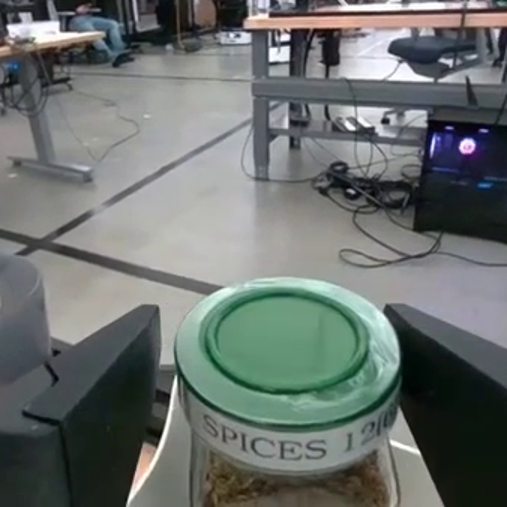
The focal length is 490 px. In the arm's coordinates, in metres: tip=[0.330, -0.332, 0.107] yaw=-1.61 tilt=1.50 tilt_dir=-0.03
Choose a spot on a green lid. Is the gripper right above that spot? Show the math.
Green lid: at (287, 360)
Where the gripper would land: (269, 321)
Gap right in the picture ≈ 0.002 m
Gap up in the picture ≈ -0.022 m
Picture right, in the arm's axes = (cos(yaw), sin(yaw)) = (cos(-1.61), sin(-1.61)) = (-0.039, -0.999)
Picture up, in the arm's axes = (-sin(yaw), cos(yaw)) = (0.999, -0.039)
Move = gap right · picture right + gap up · picture up = 0.002 · (-0.039, -0.999) + (-0.022) · (0.999, -0.039) = (-0.022, -0.001) m
Target = tip + move = (0.330, -0.332) + (-0.022, -0.001) = (0.308, -0.333) m
Distance to move = √((-0.022)² + (-0.001)²) = 0.022 m
Lined up (within 0.02 m)? 0.022 ≥ 0.02, so no
